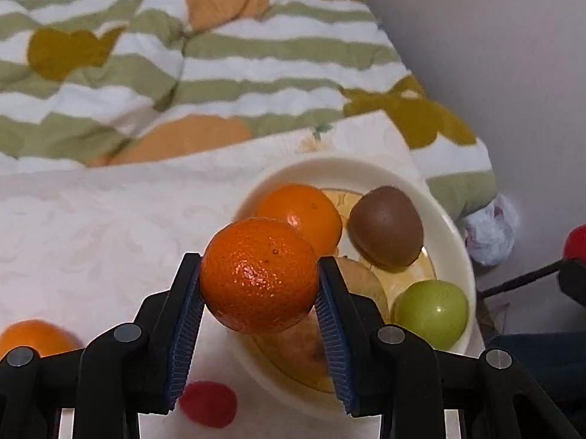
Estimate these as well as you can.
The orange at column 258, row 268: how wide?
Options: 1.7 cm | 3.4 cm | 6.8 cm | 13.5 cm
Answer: 3.4 cm
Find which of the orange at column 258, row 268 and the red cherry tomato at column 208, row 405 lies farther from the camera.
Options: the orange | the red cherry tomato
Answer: the red cherry tomato
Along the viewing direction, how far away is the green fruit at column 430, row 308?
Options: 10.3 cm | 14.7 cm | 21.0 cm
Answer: 21.0 cm
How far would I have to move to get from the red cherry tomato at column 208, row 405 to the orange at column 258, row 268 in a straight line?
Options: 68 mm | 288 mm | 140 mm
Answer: 140 mm
